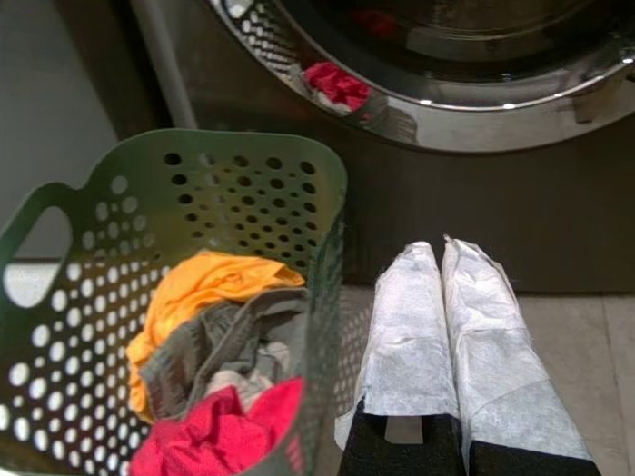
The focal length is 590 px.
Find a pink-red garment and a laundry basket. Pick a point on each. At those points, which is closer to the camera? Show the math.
Pink-red garment: pixel (346, 92), depth: about 60.0 cm
Laundry basket: pixel (189, 192), depth: about 72.1 cm
Depths: 60.0 < 72.1
Closer to the camera: pink-red garment
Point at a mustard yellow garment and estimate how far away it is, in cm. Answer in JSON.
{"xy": [213, 278], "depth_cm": 74.7}
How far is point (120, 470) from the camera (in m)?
0.679
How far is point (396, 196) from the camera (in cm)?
74.0
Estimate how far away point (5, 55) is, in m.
0.632
